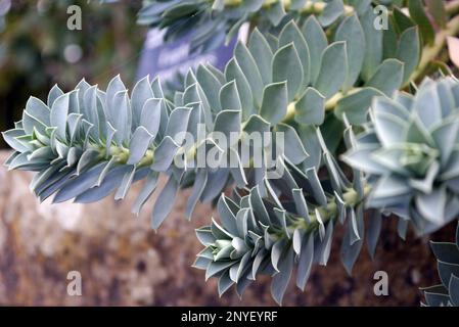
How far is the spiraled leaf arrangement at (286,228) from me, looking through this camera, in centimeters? 52.8
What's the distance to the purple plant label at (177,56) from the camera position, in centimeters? 90.1
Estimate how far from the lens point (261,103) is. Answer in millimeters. 556
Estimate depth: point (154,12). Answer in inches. 28.6
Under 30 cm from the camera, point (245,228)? No
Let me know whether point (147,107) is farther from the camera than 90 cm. No
